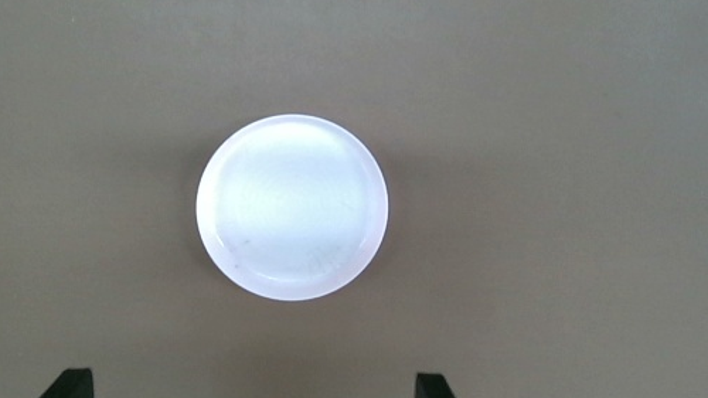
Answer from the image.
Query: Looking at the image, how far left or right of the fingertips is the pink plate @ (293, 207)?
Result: Right 1.3 centimetres
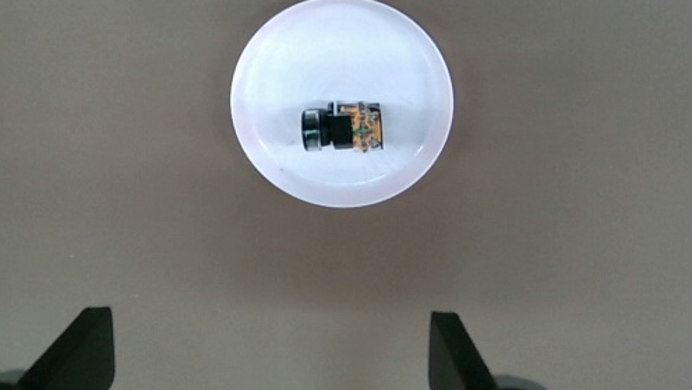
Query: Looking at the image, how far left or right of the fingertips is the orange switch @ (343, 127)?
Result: Right 4.0 centimetres
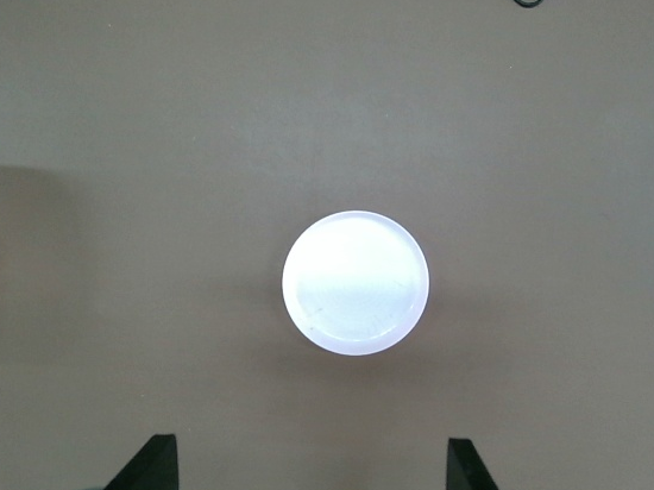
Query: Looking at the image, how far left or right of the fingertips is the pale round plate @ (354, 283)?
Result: Right 2.6 centimetres
